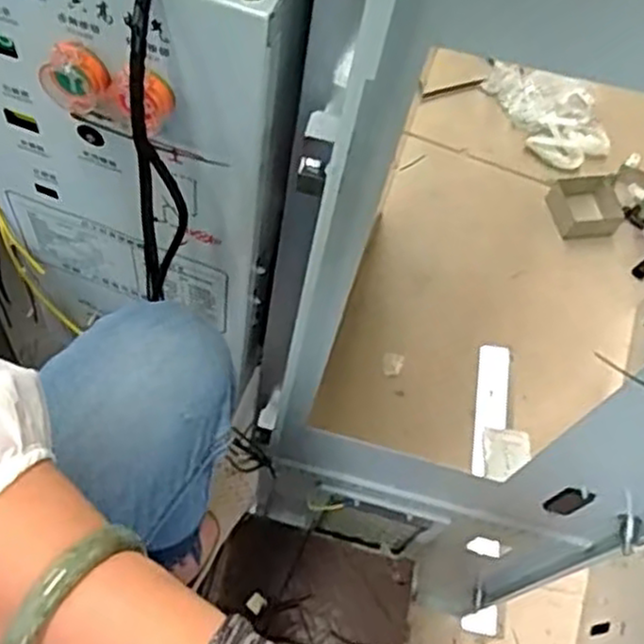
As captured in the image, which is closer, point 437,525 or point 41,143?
point 41,143

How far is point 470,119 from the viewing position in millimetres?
2246

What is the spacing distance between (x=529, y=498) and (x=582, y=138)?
62.73 inches

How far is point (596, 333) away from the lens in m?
1.937

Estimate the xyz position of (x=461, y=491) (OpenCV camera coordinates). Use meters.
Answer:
(0.179, 0.218, 1.013)

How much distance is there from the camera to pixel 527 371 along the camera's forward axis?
6.256ft

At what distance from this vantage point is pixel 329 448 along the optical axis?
3.305ft

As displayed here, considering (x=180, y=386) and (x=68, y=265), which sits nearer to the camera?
(x=180, y=386)

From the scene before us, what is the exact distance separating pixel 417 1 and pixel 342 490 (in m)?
0.840

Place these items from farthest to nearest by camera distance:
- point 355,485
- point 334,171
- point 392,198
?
point 392,198 > point 355,485 > point 334,171

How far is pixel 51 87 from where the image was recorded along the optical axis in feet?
1.549

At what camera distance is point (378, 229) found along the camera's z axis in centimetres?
200.8

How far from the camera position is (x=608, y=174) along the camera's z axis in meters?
2.205

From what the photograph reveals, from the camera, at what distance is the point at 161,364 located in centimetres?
49.4

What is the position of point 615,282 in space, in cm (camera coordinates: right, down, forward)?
(78.0, -11.4, 206.2)

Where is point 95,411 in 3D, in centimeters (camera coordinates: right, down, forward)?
(-15.0, 5.8, 48.3)

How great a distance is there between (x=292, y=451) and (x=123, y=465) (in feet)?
1.789

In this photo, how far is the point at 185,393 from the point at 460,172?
1.671 m

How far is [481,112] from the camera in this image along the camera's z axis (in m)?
2.278

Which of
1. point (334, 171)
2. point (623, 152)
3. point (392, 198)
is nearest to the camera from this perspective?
point (334, 171)

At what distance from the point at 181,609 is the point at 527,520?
829 millimetres

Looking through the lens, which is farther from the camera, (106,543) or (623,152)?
(623,152)

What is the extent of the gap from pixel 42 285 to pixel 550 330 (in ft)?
4.701
